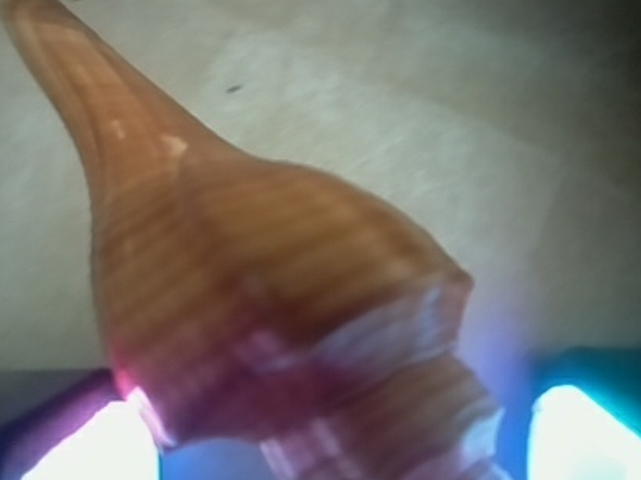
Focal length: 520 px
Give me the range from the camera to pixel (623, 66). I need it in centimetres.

6.8

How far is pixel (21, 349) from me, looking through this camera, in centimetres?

6.2

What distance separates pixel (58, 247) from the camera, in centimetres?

6.4

